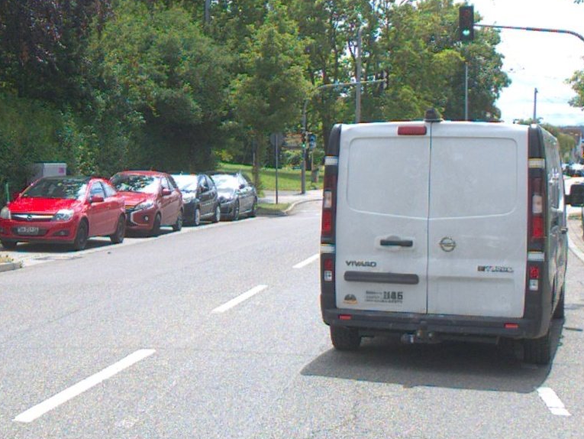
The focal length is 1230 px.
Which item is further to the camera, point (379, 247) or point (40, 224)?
point (40, 224)

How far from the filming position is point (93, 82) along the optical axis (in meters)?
38.7

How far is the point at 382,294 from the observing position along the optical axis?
33.4 feet

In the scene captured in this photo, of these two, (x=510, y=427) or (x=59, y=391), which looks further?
(x=59, y=391)

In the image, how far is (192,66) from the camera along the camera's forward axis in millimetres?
44965

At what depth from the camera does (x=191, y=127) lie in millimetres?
47222

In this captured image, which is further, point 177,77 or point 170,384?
point 177,77

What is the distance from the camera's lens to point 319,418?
7997 millimetres

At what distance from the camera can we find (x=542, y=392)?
9.26 m

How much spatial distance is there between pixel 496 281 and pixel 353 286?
1105 mm

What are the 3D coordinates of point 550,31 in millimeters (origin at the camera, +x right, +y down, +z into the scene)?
(8113, -5685, 40167)

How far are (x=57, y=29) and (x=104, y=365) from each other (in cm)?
2513

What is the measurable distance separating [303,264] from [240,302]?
570cm

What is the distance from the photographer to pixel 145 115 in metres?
45.6

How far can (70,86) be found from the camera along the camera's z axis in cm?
3753

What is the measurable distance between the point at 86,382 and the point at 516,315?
343 centimetres

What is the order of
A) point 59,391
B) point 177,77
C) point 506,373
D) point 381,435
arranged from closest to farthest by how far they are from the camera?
point 381,435
point 59,391
point 506,373
point 177,77

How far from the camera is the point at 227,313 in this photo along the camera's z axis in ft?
43.3

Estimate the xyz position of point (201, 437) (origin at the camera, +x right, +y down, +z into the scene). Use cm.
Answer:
(-53, 121, 721)

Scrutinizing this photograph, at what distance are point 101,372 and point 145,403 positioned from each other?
1218 millimetres

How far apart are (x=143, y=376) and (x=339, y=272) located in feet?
6.18

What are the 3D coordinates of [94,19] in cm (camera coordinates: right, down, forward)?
(-610, -589, 3765)

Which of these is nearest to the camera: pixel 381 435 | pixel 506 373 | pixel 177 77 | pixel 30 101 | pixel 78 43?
pixel 381 435
